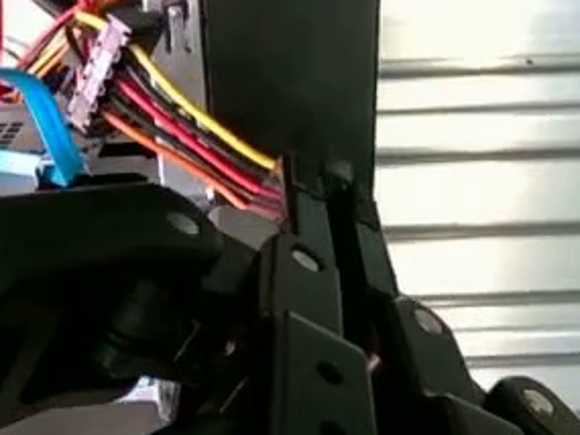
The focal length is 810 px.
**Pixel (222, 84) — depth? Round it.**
It's about 0.17 m away.

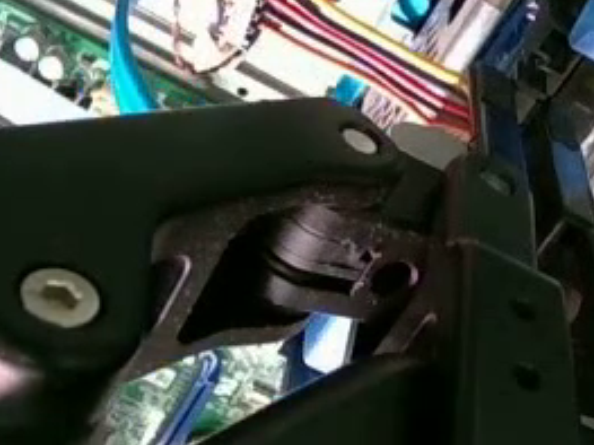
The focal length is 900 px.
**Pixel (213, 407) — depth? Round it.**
It's about 0.41 m away.

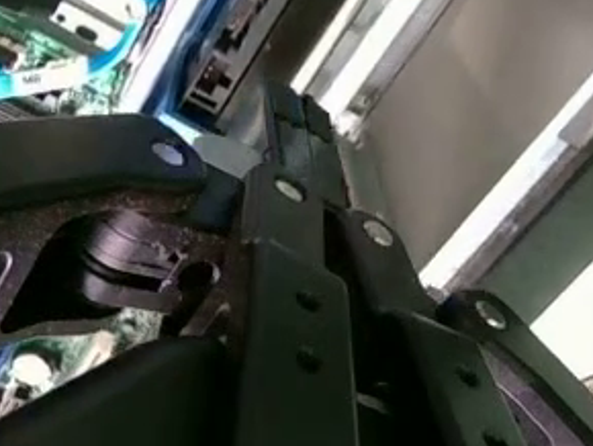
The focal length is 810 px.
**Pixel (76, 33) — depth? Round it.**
It's about 0.32 m away.

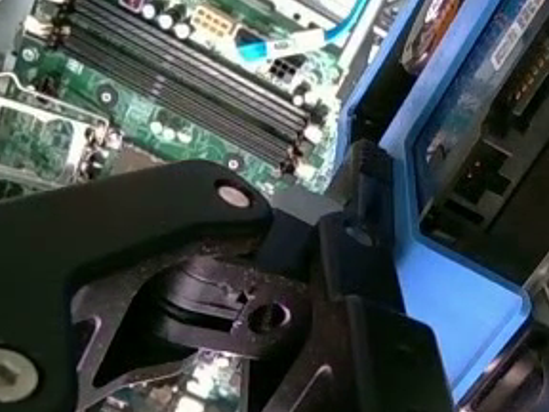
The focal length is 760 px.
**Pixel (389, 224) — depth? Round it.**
It's about 0.14 m away.

